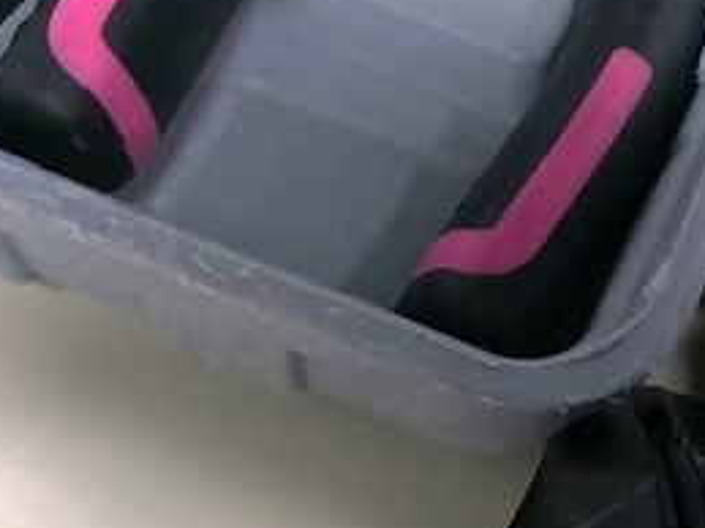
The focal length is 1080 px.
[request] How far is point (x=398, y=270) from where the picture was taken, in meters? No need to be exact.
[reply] Estimated at 0.10 meters.
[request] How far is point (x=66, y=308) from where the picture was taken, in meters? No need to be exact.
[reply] Estimated at 0.10 meters.
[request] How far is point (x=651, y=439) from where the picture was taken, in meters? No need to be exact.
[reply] Estimated at 0.08 meters.
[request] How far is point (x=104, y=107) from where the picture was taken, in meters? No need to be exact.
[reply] Estimated at 0.10 meters.
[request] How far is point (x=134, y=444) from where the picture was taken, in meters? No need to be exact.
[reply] Estimated at 0.10 meters.
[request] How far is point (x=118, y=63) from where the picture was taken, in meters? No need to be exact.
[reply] Estimated at 0.10 meters.
